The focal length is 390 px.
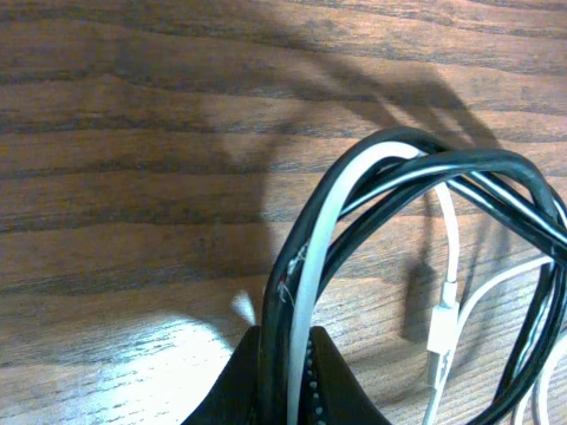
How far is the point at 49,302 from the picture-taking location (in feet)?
0.294

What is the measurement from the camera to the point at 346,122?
0.109 metres

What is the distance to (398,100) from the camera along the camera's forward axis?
0.114m

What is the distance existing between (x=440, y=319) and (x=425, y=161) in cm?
6.8

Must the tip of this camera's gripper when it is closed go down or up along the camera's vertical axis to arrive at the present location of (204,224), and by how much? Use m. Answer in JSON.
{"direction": "up", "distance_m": 0.031}

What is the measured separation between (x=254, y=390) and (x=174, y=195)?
49 millimetres

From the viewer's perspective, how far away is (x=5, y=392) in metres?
0.090

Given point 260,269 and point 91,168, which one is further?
point 260,269

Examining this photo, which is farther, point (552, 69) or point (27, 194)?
point (552, 69)

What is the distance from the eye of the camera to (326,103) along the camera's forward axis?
10.5 cm

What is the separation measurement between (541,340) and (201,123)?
0.471ft

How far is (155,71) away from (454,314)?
0.123m

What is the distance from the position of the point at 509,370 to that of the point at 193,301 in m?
0.125

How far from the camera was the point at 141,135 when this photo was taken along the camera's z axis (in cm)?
9.0

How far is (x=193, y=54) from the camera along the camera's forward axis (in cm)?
9.0

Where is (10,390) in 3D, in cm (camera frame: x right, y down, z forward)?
(-6.5, 4.2, 9.0)

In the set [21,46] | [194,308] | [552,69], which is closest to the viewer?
[21,46]

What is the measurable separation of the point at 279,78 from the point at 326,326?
7.5cm

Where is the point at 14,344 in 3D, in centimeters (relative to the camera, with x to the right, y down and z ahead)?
(-6.2, 3.1, 8.9)

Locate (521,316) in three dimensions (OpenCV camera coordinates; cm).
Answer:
(9.8, 4.3, 15.6)

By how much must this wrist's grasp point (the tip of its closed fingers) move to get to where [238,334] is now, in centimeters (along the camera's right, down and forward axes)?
(-1.3, 0.1, 1.4)

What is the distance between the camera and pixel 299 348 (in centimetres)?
7.8

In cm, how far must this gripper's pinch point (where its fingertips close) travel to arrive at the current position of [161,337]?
3.3

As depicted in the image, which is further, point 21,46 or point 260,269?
point 260,269

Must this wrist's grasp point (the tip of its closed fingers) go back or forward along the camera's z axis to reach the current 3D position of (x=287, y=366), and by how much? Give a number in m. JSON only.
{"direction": "back", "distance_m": 0.017}

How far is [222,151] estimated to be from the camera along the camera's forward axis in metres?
0.097

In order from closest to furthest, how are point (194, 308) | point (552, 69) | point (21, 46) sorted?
point (21, 46) → point (194, 308) → point (552, 69)
